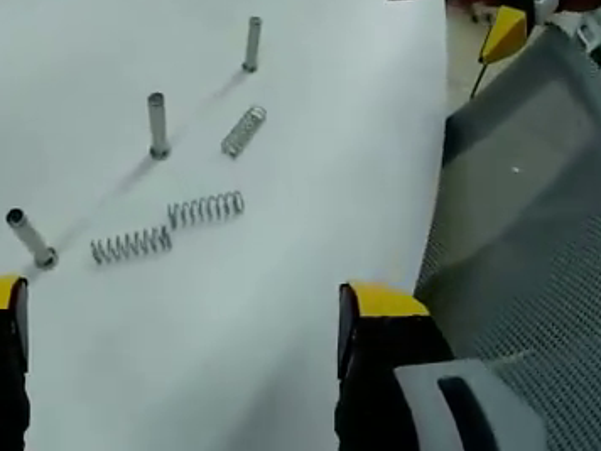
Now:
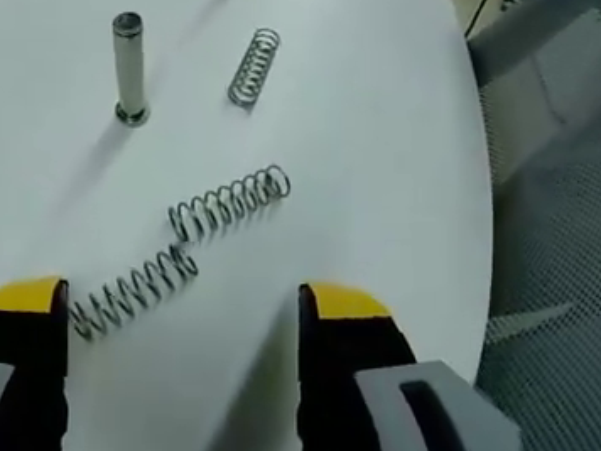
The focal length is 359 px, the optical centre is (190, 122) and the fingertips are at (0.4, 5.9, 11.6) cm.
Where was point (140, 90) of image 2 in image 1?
[164, 139]
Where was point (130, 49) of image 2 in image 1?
[156, 113]
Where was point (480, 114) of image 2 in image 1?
[434, 180]
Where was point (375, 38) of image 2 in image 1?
[351, 115]
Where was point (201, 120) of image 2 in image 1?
[201, 163]
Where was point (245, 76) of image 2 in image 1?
[234, 136]
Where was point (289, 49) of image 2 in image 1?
[275, 121]
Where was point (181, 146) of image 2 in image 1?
[184, 176]
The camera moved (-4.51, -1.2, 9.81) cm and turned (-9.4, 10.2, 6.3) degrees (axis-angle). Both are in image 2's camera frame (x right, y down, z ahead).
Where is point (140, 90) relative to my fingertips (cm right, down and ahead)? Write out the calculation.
Match in image 1: (164, 139)
Lens distortion: small
Corrected for the turn = (164, 139) rotated by (9.4, -10.2, -6.3) degrees = (97, 86)
Parallax in x = 97 - 140 = -43 px
Pixels from centre = 97 - 190 = -93 px
Depth = (focal length * move right - pixels from centre * move ahead) / parallax = (359 * (-4.51) - (-93) * 9.81) / (-43) = (-1619.09 - (-912.33)) / (-43) = -706.76 / (-43) = 16.4 cm
Right of the camera = (x - centre x) * depth / focal length = (140 - 190) * 16.4 / 359 = -2.3 cm
Down from the camera = (y - centre y) * depth / focal length = (90 - 122) * 16.4 / 359 = -1.5 cm
From the fingertips = (right, down, depth) - fingertips = (-2.3, -1.5, 16.4) - (0.4, 5.9, 11.6) = (-2.7, -7.4, 4.8) cm
Would closing now pinch that exact spot? no
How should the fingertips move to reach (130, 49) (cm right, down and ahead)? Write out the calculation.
Match in image 1: (156, 113)
Lens distortion: small
Corrected for the turn = (156, 113) rotated by (9.4, -10.2, -6.3) degrees = (84, 60)
Parallax in x = 84 - 130 = -46 px
Pixels from centre = 84 - 190 = -106 px
Depth = (focal length * move right - pixels from centre * move ahead) / parallax = (359 * (-4.51) - (-106) * 9.81) / (-46) = (-1619.09 - (-1039.86)) / (-46) = -579.23 / (-46) = 12.6 cm
Right of the camera = (x - centre x) * depth / focal length = (130 - 190) * 12.6 / 359 = -2.1 cm
Down from the camera = (y - centre y) * depth / focal length = (49 - 122) * 12.6 / 359 = -2.6 cm
From the fingertips = (right, down, depth) - fingertips = (-2.1, -2.6, 12.6) - (0.4, 5.9, 11.6) = (-2.5, -8.5, 1.0) cm
Would closing now pinch that exact spot? no
